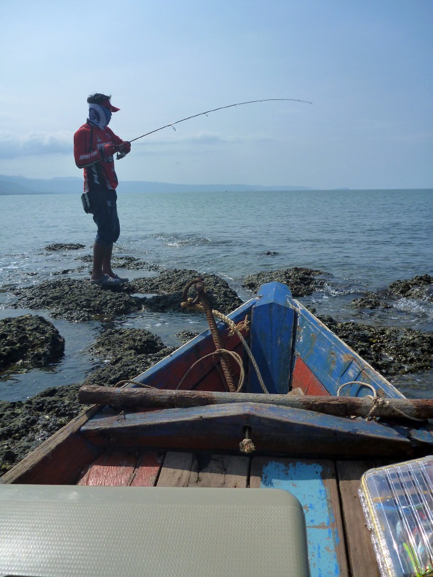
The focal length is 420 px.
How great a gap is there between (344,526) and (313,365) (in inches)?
84.6

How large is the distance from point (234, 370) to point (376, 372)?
1451mm

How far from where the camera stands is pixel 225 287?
888 centimetres

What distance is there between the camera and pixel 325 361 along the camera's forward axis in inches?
149

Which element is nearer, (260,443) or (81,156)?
(260,443)

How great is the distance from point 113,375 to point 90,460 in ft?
8.88

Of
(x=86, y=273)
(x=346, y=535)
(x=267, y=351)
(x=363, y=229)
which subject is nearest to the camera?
(x=346, y=535)

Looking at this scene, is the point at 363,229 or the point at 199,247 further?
the point at 363,229

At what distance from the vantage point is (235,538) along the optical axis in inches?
40.3

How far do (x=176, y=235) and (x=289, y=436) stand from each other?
69.8 feet

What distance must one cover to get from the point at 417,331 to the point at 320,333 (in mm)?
4223

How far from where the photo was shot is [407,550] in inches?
61.1

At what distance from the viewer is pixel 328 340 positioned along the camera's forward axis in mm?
3812

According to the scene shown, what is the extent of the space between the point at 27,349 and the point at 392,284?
347 inches

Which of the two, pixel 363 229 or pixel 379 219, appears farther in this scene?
pixel 379 219

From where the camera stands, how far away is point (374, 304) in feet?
30.4

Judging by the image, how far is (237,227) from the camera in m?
27.2

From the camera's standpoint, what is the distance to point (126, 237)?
73.9ft

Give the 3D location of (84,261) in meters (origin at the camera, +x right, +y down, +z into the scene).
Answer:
(-4.42, -0.89, 14.16)

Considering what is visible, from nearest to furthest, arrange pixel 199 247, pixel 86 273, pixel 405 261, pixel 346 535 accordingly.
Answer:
pixel 346 535 < pixel 86 273 < pixel 405 261 < pixel 199 247

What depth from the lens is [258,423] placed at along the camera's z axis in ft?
6.95

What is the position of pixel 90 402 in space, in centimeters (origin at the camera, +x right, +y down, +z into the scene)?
(-72, 66, 243)

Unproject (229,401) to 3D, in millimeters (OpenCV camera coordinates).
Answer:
(71, 625, 2326)
